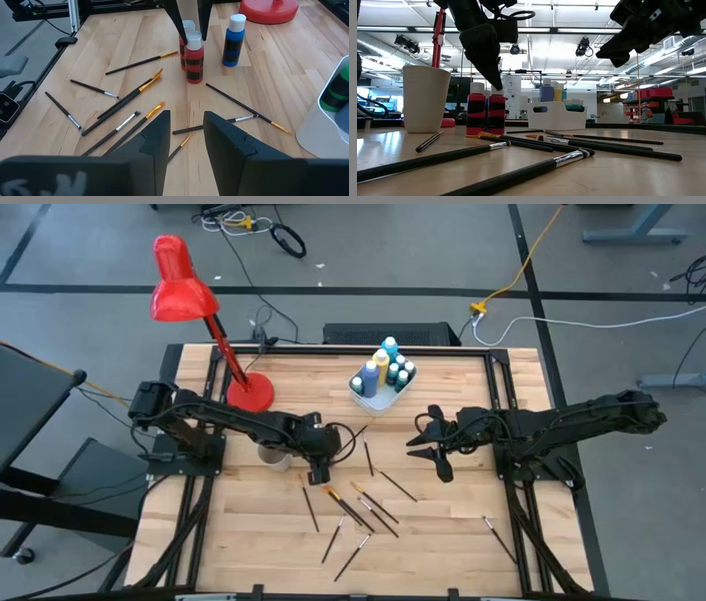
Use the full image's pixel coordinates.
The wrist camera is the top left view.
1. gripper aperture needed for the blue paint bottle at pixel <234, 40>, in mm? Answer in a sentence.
The real width of the blue paint bottle at pixel <234, 40> is roughly 32 millimetres.
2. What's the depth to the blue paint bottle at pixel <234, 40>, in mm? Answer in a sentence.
Seen from the camera, the blue paint bottle at pixel <234, 40> lies at a depth of 326 millimetres.
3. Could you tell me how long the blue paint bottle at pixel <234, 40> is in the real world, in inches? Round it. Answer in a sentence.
The real-world length of the blue paint bottle at pixel <234, 40> comes to approximately 4 inches.
